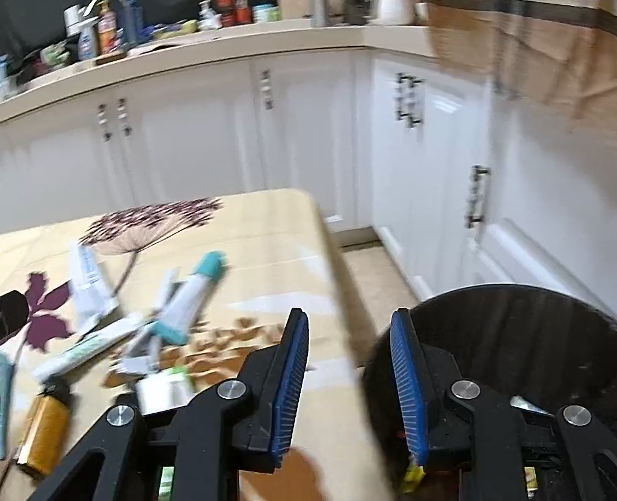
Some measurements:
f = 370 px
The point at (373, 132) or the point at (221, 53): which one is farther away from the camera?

the point at (373, 132)

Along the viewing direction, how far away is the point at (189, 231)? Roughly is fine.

14 in

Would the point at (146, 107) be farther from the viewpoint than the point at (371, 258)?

no

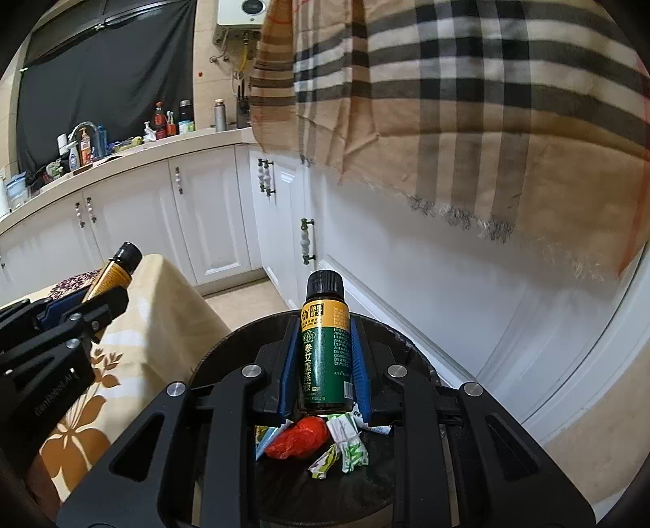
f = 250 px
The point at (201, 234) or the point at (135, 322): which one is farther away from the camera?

the point at (201, 234)

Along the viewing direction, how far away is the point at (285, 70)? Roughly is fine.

15 in

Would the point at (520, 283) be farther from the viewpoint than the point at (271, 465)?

no

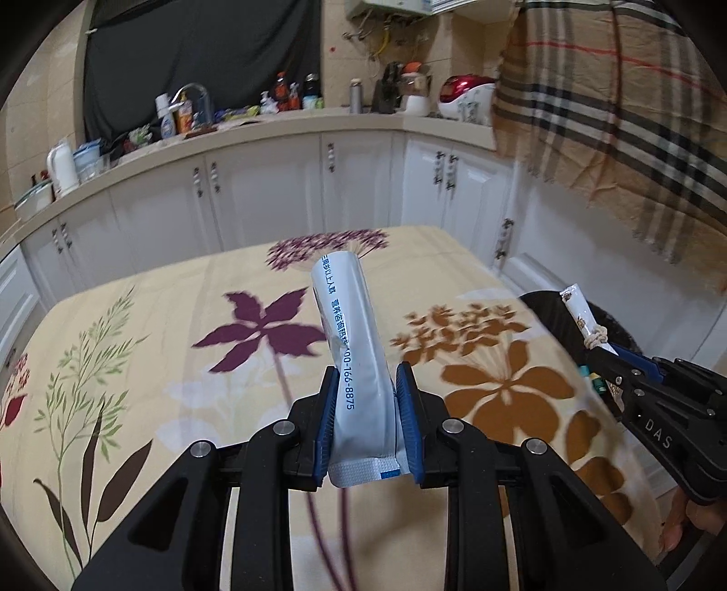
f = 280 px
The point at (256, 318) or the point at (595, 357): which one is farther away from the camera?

the point at (256, 318)

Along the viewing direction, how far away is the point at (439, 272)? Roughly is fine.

13 in

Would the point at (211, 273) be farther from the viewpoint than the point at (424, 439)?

yes

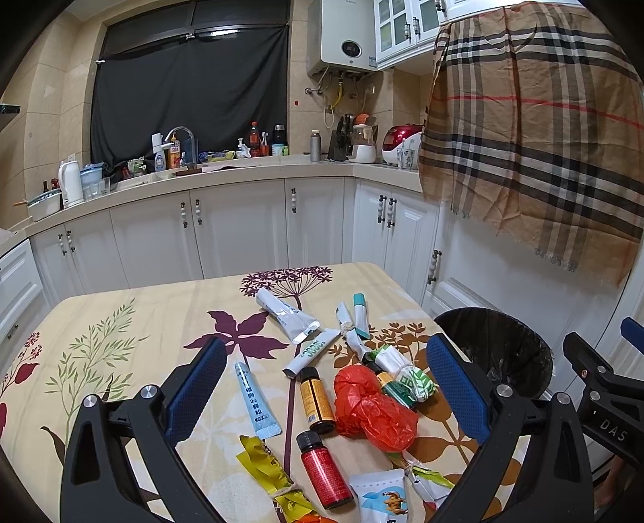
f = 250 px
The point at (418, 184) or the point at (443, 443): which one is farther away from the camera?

the point at (418, 184)

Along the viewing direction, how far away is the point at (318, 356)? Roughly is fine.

11 in

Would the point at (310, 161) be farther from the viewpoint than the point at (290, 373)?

yes

